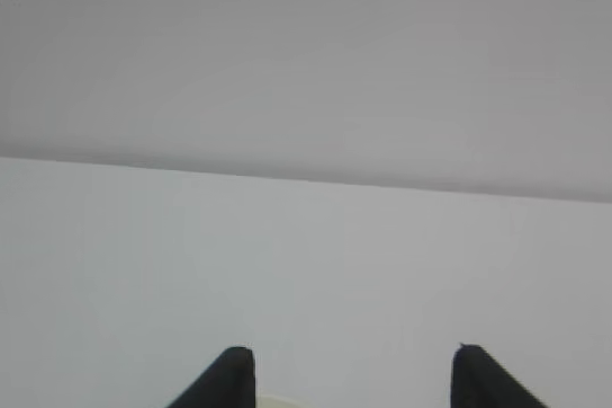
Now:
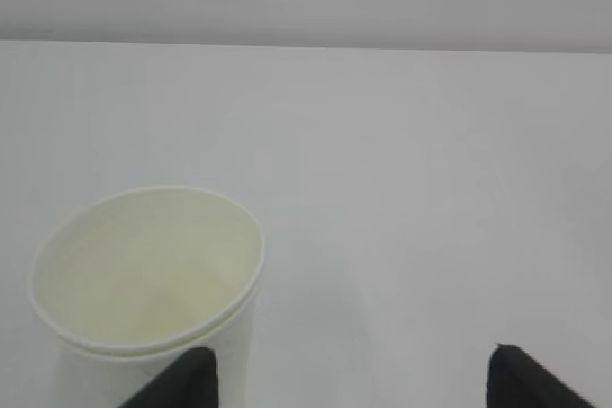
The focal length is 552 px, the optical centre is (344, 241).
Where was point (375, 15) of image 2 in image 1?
[442, 160]
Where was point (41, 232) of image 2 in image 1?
[138, 377]
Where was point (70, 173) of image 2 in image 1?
[165, 314]
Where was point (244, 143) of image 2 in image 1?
[316, 290]
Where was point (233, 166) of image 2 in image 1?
[305, 315]
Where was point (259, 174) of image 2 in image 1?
[327, 326]
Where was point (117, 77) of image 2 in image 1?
[210, 211]
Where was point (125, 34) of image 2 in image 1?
[218, 163]
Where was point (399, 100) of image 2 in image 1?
[460, 251]
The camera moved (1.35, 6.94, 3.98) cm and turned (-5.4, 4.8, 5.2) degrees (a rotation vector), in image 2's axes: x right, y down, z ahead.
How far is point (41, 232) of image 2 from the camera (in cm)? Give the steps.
Match in image 1: (138, 377)
Lens distortion: small
Without the rotation = (138, 377) rotated by (5.4, -4.8, -5.2) degrees = (100, 347)
Shift in y = 347 - 232 = 115 px
Pixels from centre = 347 - 241 = 106 px
Depth = (focal length * move down - pixels from centre * move ahead) / shift = (552 * 6.94 - 106 * 3.98) / 115 = (3830.88 - 421.88) / 115 = 3409 / 115 = 29.6 cm
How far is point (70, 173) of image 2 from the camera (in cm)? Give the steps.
Match in image 1: (165, 314)
Lens distortion: small
Without the rotation = (165, 314) rotated by (5.4, -4.8, -5.2) degrees = (120, 281)
Shift in y = 281 - 173 = 108 px
Pixels from centre = 281 - 241 = 40 px
Depth = (focal length * move down - pixels from centre * move ahead) / shift = (552 * 6.94 - 40 * 3.98) / 108 = (3830.88 - 159.2) / 108 = 3671.68 / 108 = 34.0 cm
